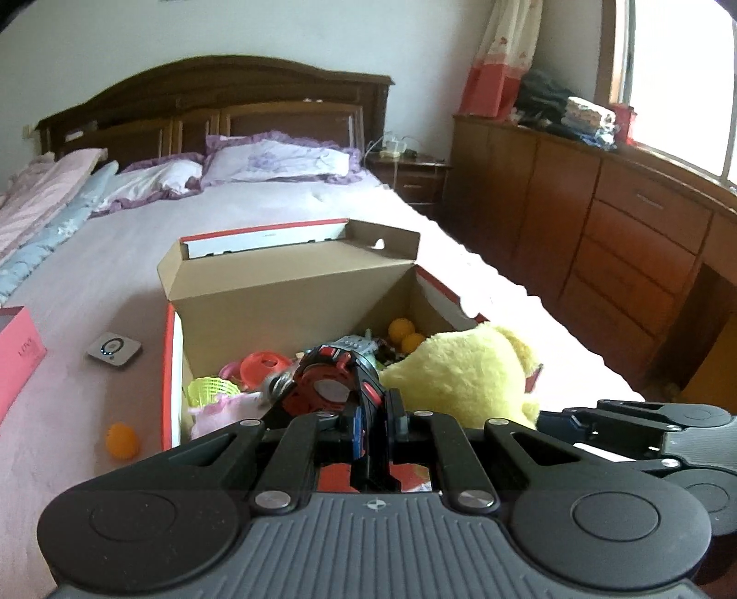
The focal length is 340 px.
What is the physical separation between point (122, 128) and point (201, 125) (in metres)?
0.472

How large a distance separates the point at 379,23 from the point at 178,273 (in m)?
1.929

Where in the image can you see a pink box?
(16, 355)

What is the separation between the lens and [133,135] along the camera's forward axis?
128.1 centimetres

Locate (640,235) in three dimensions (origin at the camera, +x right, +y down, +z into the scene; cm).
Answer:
(95.4, -28.9, 95.2)

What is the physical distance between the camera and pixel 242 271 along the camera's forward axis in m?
0.444

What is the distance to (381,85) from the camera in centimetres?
165.7

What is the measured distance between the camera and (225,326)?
0.389 metres

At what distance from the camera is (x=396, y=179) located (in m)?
1.678

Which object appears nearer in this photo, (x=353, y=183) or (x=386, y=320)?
(x=386, y=320)

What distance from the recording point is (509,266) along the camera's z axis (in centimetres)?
168.3

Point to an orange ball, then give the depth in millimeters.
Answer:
(121, 440), 276 millimeters

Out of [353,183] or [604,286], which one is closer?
[604,286]

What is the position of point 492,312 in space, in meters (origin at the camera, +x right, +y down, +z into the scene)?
(0.212, -0.005, 0.606)

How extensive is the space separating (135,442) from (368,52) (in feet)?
6.829

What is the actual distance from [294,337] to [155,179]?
4.185 feet

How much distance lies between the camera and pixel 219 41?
125.6 cm

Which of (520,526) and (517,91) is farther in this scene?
(517,91)

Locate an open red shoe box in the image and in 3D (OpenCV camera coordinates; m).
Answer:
[172, 383], at (-0.175, 0.058, 0.254)

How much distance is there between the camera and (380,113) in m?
1.742
